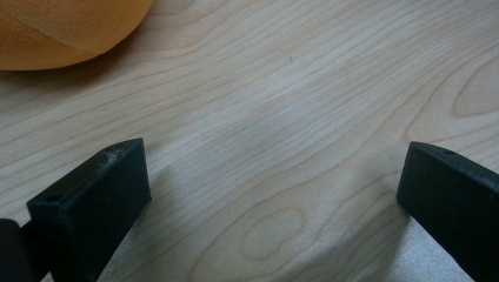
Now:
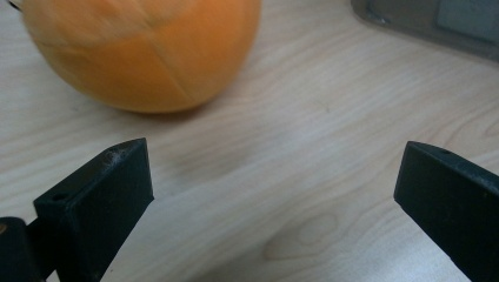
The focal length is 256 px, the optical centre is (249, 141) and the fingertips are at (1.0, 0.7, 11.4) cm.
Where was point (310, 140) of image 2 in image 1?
[264, 101]
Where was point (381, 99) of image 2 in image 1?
[366, 40]
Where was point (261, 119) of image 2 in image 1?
[195, 77]
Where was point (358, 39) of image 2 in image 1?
out of view
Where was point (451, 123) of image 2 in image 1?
[463, 67]
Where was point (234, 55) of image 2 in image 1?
out of view
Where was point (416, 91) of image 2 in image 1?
[412, 27]
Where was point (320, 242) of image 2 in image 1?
[280, 253]
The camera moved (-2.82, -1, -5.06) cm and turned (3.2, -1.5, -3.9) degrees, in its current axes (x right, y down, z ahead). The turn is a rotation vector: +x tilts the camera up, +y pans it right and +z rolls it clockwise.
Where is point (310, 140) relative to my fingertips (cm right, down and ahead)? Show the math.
Match in image 1: (264, 101)
Lens distortion: small
Without the rotation = (264, 101) rotated by (-3.2, 1.5, 3.9) degrees = (273, 117)
Disparity in x = 273 - 310 = -37 px
Pixels from centre = 273 - 249 = 24 px
Depth = (focal length × move right - pixels from centre × move ahead) / disparity = (256 × (-2.82) - 24 × (-5.06)) / (-37) = (-721.92 - (-121.44)) / (-37) = -600.48 / (-37) = 16.2 cm
Right of the camera = (x - centre x) × depth / focal length = (310 - 249) × 16.2 / 256 = 3.9 cm
Down from the camera = (y - centre y) × depth / focal length = (140 - 141) × 16.2 / 256 = -0.1 cm
From the fingertips = (right, down, depth) - fingertips = (3.9, -0.1, 16.2) - (1.0, 0.7, 11.4) = (2.9, -0.8, 4.8) cm
Would the fingertips close on that exact spot? no
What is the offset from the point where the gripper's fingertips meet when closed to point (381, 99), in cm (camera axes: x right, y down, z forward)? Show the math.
Match in image 1: (366, 40)
Lens distortion: small
Without the rotation = (366, 40) rotated by (-3.2, 1.5, 3.9) degrees = (378, 63)
Disparity in y = 63 - 99 = -36 px
Pixels from centre = 63 - 141 = -78 px
Depth = (focal length × move down - pixels from centre × move ahead) / disparity = (256 × (-1) - (-78) × (-5.06)) / (-36) = (-256 - 394.68) / (-36) = -650.68 / (-36) = 18.1 cm
Right of the camera = (x - centre x) × depth / focal length = (381 - 249) × 18.1 / 256 = 9.3 cm
Down from the camera = (y - centre y) × depth / focal length = (99 - 141) × 18.1 / 256 = -3.0 cm
From the fingertips = (right, down, depth) - fingertips = (9.3, -3.0, 18.1) - (1.0, 0.7, 11.4) = (8.3, -3.7, 6.7) cm
Would the fingertips close on that exact spot? no
